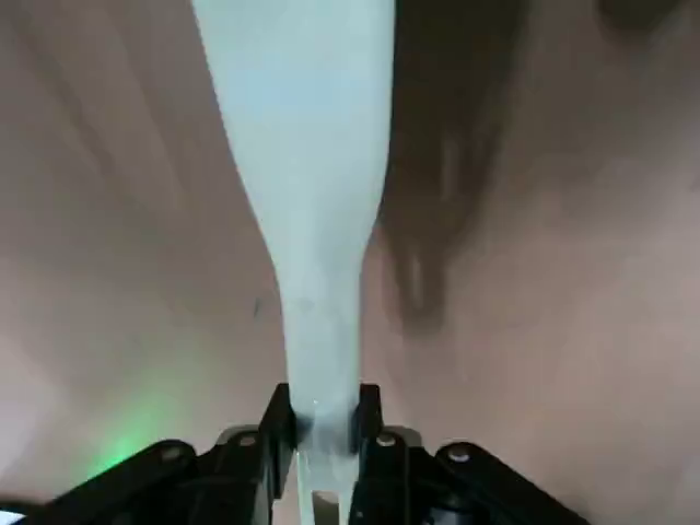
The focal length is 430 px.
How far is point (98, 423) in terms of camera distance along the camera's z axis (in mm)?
309

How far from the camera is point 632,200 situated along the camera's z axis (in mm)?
155

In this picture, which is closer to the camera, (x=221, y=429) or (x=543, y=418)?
(x=543, y=418)

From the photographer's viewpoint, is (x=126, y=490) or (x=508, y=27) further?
(x=508, y=27)

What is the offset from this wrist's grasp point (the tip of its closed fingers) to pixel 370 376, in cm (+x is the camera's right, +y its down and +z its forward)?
(1.9, 1.0, 8.3)

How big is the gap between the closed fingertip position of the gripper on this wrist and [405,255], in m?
0.070

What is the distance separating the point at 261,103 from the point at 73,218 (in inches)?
5.79

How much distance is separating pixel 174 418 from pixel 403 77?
0.879 feet

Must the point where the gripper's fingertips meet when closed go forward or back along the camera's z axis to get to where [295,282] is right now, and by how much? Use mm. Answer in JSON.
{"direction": "back", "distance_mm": 45}

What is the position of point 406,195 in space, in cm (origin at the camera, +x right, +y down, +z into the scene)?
(2.1, -2.8, 16.4)

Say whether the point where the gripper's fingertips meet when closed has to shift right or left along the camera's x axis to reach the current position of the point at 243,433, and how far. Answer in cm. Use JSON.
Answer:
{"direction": "left", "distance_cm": 2.0}

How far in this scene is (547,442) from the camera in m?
0.262

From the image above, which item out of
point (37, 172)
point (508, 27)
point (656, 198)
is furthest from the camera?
point (37, 172)

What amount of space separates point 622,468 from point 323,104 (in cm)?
30.8

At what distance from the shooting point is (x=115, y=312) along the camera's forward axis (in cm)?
22.7

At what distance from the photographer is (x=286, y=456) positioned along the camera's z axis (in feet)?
0.414

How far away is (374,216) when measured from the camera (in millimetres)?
111

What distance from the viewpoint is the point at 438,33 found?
128 mm

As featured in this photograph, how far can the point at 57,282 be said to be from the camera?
8.53 inches

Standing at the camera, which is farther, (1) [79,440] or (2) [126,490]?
(1) [79,440]

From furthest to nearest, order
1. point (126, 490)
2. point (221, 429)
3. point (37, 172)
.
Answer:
point (221, 429) > point (37, 172) > point (126, 490)

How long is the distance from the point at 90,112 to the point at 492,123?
14.5cm

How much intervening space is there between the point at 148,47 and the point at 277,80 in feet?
0.276

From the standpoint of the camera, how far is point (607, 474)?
280mm

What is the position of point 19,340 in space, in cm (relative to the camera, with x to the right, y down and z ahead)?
(-20.0, 4.3, 25.3)

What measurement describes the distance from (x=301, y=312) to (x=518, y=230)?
0.100 m

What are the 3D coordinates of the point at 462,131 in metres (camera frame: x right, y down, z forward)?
(0.038, -0.047, 0.146)
